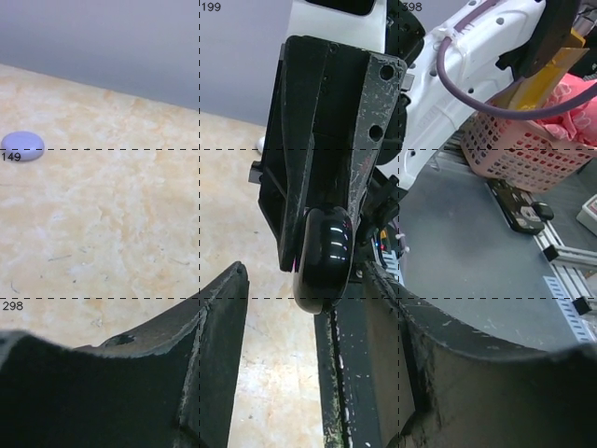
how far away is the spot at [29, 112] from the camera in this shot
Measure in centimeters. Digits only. 57.2
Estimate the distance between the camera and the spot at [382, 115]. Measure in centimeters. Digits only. 19.2
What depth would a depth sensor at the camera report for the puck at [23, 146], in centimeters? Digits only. 50.7
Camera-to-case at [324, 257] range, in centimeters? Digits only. 14.0
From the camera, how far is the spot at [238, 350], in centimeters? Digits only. 13.0
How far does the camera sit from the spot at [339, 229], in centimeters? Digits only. 14.6
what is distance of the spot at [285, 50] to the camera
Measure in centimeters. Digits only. 18.7
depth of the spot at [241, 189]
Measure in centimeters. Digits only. 61.4
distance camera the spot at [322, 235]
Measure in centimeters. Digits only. 14.3
